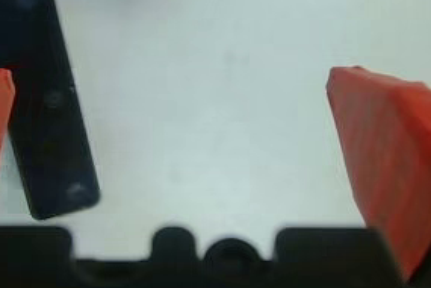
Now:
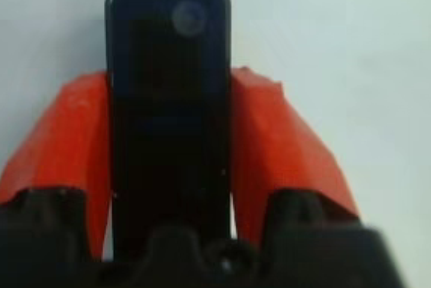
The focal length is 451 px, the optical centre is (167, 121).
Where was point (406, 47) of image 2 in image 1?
[250, 53]
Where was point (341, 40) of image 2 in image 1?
[208, 43]
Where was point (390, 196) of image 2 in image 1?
[230, 150]
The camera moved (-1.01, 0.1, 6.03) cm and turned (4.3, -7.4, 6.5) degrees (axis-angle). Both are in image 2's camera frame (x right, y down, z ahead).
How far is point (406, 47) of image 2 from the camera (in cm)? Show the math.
Same point in image 1: (250, 53)
Lens distortion: small
With the camera's turn undone = (250, 53) rotated by (-4.3, 7.4, -6.5) degrees = (304, 73)
Parallax in x = 304 - 406 = -102 px
Pixels from centre = 304 - 167 = 137 px
Depth = (focal length · move right - pixels from centre · move ahead) / parallax = (451 · (-1.01) - 137 · 6.03) / (-102) = (-455.51 - 826.11) / (-102) = -1281.62 / (-102) = 12.6 cm
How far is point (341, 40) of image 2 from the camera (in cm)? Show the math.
Same point in image 1: (208, 43)
Lens distortion: small
With the camera's turn undone = (208, 43) rotated by (-4.3, 7.4, -6.5) degrees = (260, 69)
Parallax in x = 260 - 341 = -81 px
Pixels from centre = 260 - 167 = 93 px
Depth = (focal length · move right - pixels from centre · move ahead) / parallax = (451 · (-1.01) - 93 · 6.03) / (-81) = (-455.51 - 560.79) / (-81) = -1016.3 / (-81) = 12.5 cm
